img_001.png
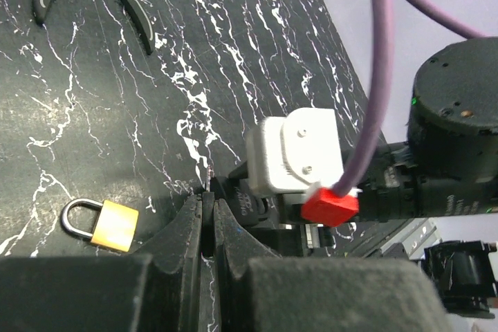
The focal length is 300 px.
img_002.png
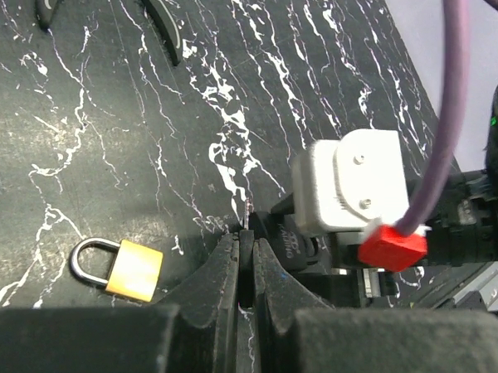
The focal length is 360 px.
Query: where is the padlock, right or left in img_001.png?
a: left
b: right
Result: a
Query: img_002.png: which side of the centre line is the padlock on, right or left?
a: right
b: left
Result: b
